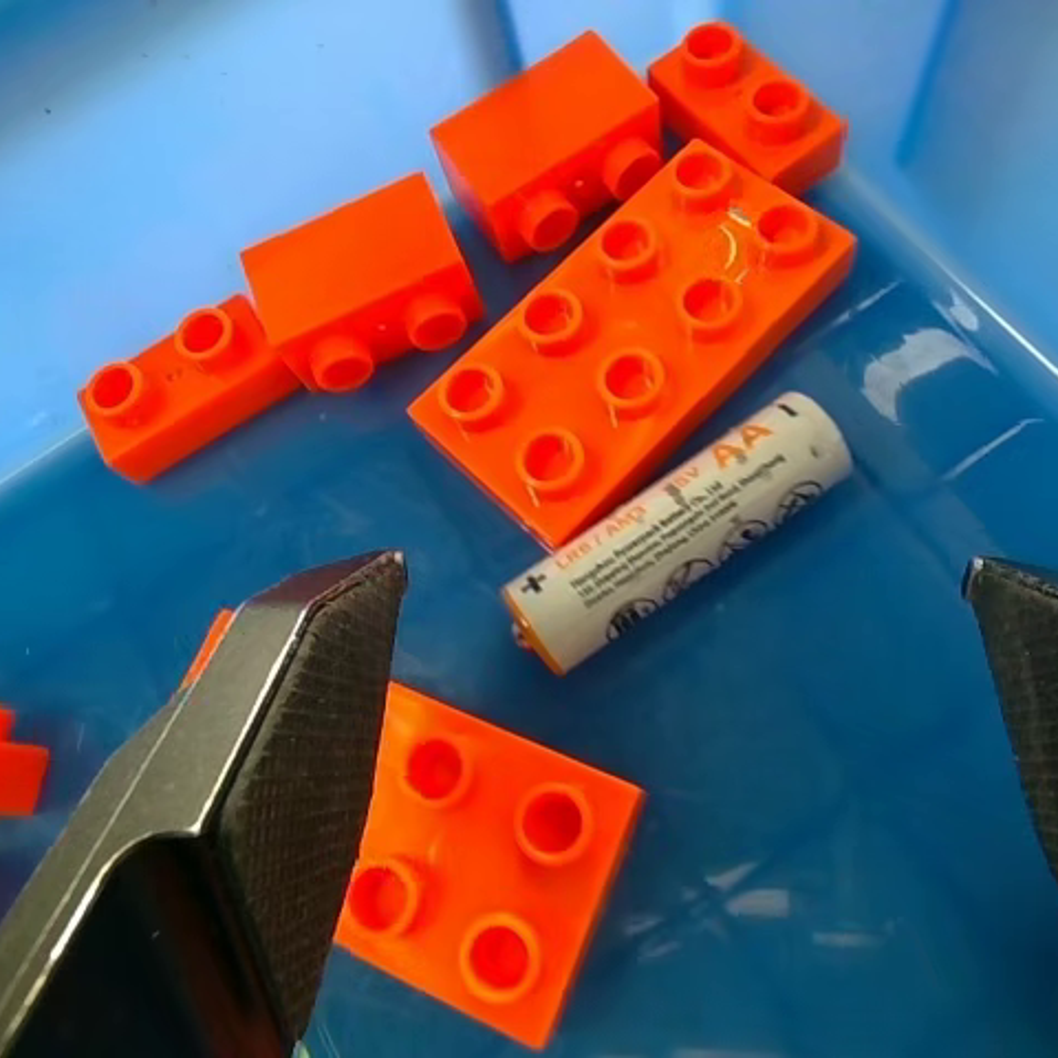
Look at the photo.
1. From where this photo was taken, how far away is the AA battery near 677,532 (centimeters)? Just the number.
11.3
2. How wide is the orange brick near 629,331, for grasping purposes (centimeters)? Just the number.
3.2
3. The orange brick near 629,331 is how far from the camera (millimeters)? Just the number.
126
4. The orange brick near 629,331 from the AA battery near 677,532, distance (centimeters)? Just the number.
3.2
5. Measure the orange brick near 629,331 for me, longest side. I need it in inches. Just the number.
2.4
